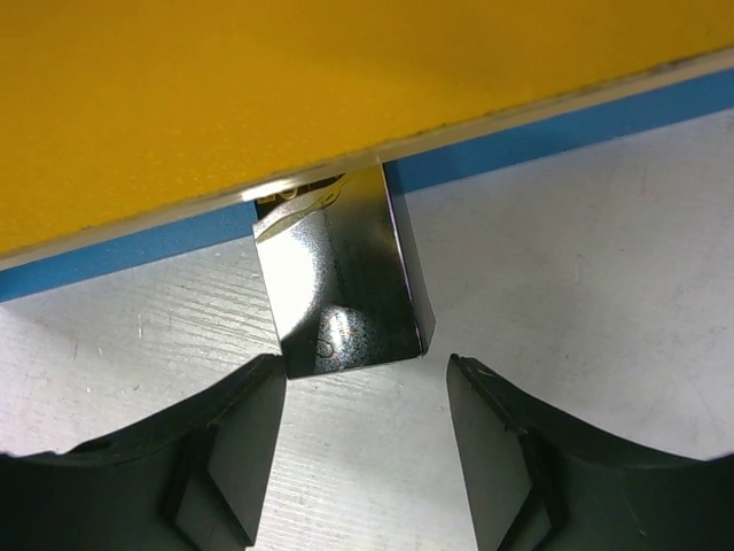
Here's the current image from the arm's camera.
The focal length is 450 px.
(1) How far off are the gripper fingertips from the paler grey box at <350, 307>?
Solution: roughly 1.5 centimetres
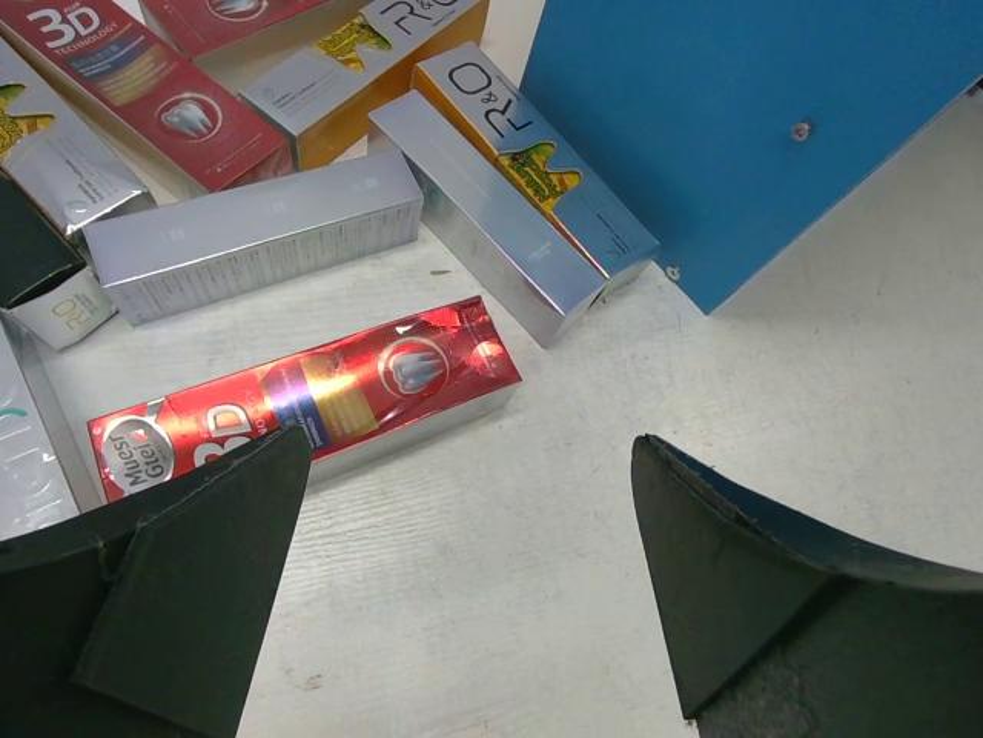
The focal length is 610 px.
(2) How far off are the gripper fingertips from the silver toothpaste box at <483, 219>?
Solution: roughly 21.7 centimetres
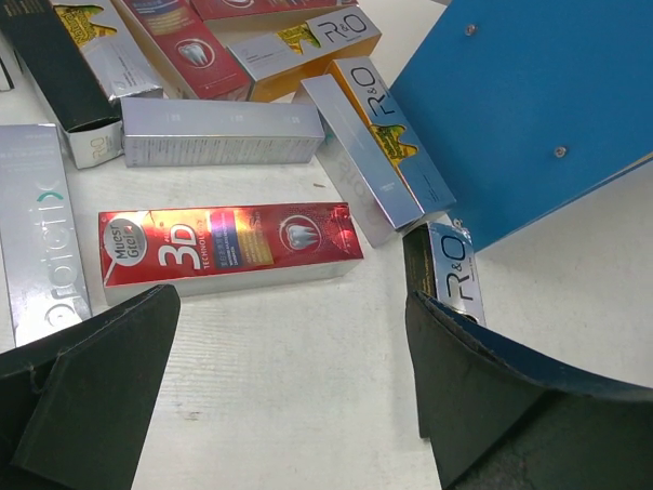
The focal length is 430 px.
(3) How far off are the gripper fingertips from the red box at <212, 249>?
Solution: roughly 16.9 centimetres
